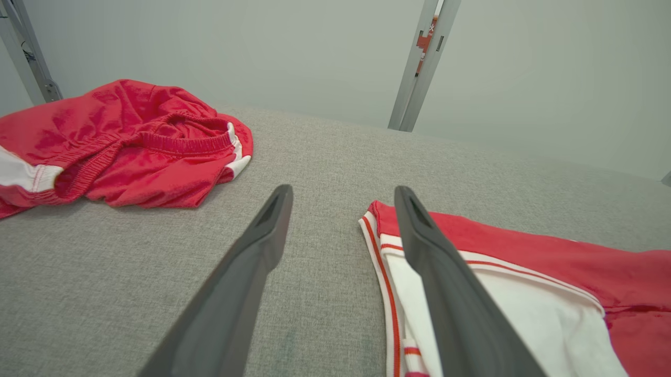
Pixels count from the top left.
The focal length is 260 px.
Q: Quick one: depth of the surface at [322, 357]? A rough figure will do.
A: around 15 cm
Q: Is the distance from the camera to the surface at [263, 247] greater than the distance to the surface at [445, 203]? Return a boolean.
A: false
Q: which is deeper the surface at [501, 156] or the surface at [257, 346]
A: the surface at [501, 156]
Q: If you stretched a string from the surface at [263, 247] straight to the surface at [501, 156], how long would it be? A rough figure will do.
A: around 45 cm
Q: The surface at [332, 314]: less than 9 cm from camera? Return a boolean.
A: false
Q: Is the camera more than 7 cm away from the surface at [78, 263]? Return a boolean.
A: true
